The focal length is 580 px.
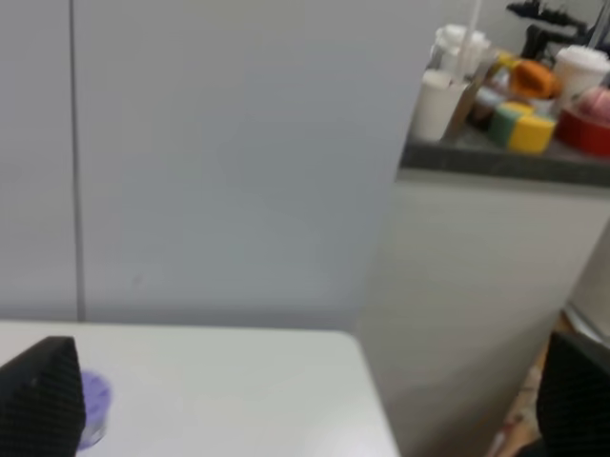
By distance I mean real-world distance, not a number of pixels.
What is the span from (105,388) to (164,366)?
121 mm

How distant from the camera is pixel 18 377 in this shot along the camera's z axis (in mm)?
98

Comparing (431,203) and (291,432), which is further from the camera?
(431,203)

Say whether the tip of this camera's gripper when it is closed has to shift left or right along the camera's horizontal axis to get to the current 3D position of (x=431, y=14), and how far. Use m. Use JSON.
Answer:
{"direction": "right", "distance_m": 0.129}

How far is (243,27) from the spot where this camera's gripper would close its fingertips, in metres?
0.54

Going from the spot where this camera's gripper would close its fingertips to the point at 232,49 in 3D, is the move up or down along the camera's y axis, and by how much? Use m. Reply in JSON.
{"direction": "up", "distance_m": 0.219}

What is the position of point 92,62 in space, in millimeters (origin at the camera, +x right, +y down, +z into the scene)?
(-220, -172, 602)

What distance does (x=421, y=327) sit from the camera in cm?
103.9

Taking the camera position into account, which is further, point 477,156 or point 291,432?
point 477,156

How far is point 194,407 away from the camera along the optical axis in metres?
0.69

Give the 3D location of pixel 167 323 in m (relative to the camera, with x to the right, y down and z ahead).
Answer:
(-0.199, 0.134, 0.831)

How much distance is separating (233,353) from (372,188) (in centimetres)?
28.8

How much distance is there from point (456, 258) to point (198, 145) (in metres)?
0.49

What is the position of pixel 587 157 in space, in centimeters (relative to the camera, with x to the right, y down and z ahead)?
(43.4, -11.1, 90.7)

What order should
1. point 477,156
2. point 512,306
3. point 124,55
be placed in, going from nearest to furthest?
1. point 124,55
2. point 477,156
3. point 512,306

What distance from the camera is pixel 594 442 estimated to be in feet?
0.34

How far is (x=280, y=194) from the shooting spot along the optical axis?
28.98 inches

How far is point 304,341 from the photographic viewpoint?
82.8 cm

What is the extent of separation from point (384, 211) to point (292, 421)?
11.43 inches

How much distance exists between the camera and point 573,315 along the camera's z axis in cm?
110.1

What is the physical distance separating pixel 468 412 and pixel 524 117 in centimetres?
65.3

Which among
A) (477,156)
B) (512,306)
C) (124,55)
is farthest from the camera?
(512,306)

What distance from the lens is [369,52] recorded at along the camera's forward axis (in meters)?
0.63

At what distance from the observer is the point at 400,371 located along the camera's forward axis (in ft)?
3.61

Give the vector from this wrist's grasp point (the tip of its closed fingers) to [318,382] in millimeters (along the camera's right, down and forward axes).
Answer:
(13, 171, 643)

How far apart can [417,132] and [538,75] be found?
0.25 metres
